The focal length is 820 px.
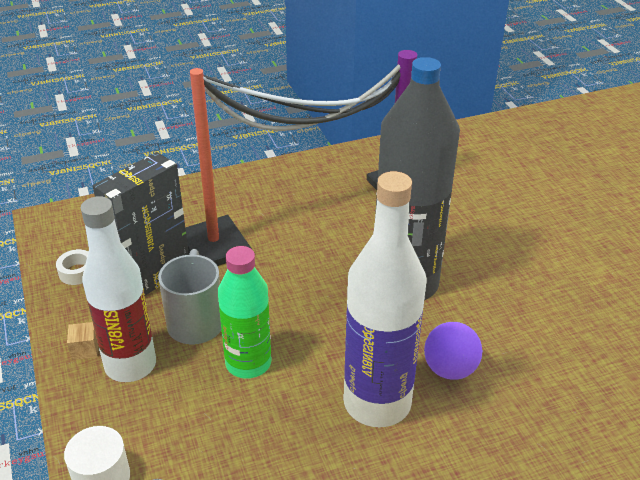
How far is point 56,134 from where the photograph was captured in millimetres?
2475

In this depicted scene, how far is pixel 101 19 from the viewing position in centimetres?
307.8

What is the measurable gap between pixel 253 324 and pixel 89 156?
5.419ft

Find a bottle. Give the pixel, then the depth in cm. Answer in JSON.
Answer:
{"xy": [244, 315], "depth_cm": 87.2}

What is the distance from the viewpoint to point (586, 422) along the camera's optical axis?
89.3cm

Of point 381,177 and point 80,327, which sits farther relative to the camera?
point 80,327

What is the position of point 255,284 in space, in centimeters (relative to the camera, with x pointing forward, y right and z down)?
(86.4, -6.8, 4.7)

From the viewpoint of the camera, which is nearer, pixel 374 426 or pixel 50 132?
pixel 374 426

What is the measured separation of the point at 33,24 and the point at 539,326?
260.0cm

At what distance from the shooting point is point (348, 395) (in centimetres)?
88.4

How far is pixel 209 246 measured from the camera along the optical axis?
109.2cm

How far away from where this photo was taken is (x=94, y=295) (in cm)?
84.8

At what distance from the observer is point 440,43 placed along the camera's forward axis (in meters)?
2.160

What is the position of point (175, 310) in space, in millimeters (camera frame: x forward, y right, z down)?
(945, -167, 81)

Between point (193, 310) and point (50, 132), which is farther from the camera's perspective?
point (50, 132)

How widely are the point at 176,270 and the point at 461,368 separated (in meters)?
0.353

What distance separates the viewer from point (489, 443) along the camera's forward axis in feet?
2.859

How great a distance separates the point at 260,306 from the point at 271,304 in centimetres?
15.5
